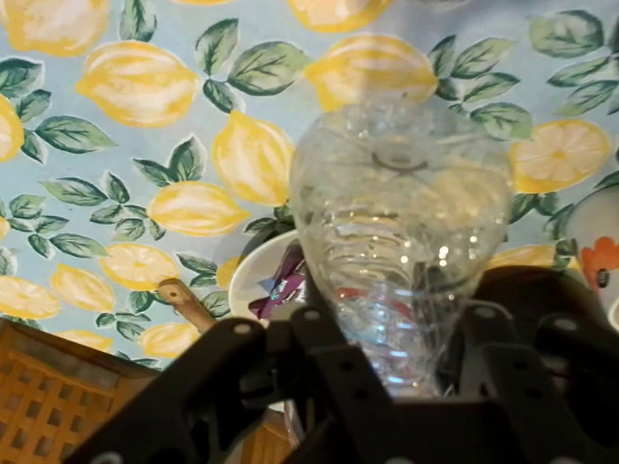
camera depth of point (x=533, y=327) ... 18in
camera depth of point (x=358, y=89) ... 14in
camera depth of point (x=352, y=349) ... 4in
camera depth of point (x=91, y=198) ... 16in
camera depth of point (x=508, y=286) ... 19in
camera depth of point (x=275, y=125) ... 14in
